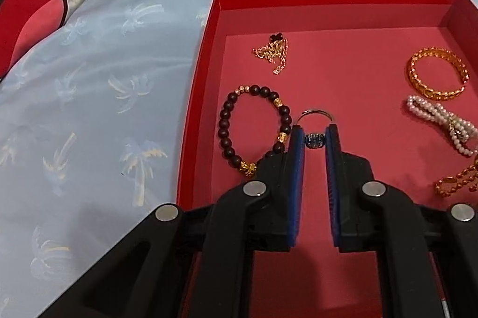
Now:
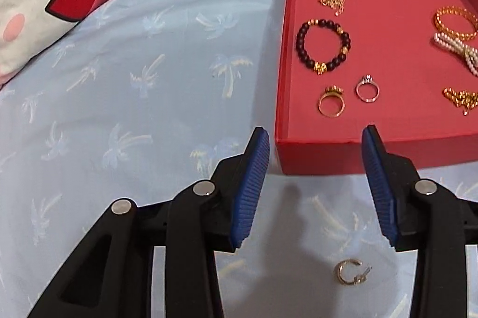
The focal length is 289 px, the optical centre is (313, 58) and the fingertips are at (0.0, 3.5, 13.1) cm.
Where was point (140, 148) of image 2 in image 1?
[61, 261]
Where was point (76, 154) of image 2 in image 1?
[11, 255]
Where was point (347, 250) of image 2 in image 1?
out of view
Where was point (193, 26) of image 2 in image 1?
[105, 94]
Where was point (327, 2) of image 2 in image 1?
[265, 53]
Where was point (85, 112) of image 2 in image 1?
[10, 205]
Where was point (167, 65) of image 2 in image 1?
[78, 150]
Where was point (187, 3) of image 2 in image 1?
[100, 59]
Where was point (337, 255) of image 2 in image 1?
out of view
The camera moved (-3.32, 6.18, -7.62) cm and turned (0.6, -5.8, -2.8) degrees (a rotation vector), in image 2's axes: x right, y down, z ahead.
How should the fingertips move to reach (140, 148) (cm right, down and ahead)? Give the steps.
In image 1: (61, 261)
Lens distortion: too large to triangulate
Depth ≈ 19.1 cm
Right of the camera ≈ -13.8 cm
Down from the camera ≈ 7.1 cm
From the fingertips = (right, down, depth) - fingertips = (-13.8, 7.1, 19.1) - (0.0, 3.5, 13.1) = (-13.8, 3.6, 6.0) cm
Would the fingertips close on that exact spot? no
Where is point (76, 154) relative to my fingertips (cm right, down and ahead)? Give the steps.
In image 1: (11, 255)
Lens distortion: too large to triangulate
Depth ≈ 17.6 cm
Right of the camera ≈ -20.6 cm
Down from the camera ≈ 8.3 cm
From the fingertips = (right, down, depth) - fingertips = (-20.6, 8.3, 17.6) - (0.0, 3.5, 13.1) = (-20.6, 4.8, 4.5) cm
Would the fingertips close on that exact spot? no
